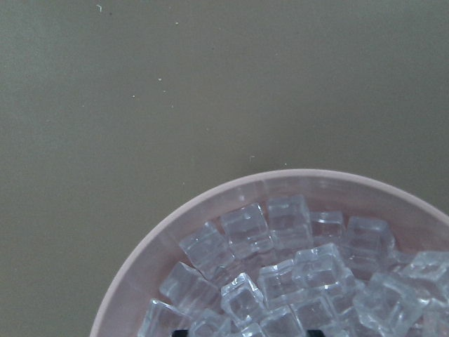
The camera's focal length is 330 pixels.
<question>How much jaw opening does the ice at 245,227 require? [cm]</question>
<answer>2.3 centimetres</answer>
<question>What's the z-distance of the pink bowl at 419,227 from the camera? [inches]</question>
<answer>6.2 inches</answer>
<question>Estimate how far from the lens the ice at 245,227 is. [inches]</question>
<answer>7.3 inches</answer>
